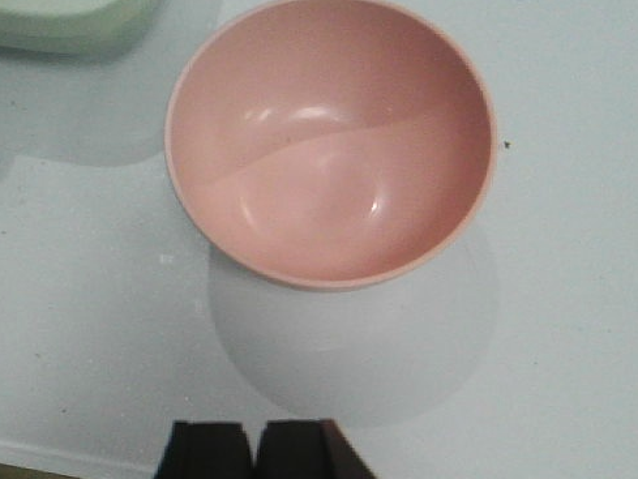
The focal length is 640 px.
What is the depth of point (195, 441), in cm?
10.1
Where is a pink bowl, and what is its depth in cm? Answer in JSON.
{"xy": [332, 129], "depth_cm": 31.7}
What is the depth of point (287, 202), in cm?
31.0
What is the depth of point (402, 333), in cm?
29.9
